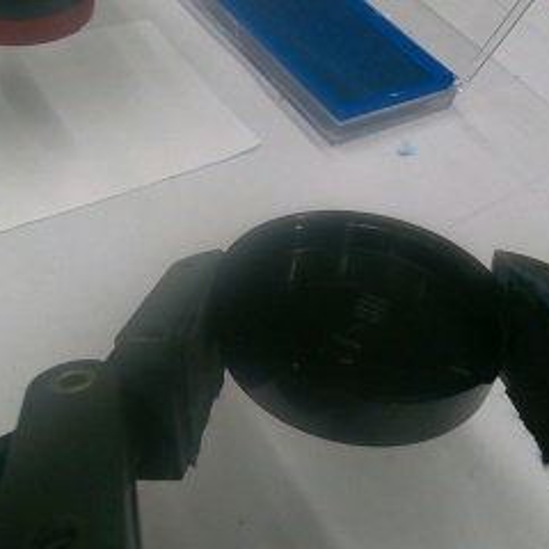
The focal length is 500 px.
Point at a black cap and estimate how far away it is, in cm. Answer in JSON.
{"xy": [360, 319], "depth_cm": 8.5}
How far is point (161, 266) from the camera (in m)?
0.172
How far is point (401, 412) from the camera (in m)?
0.066
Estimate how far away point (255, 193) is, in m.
0.202
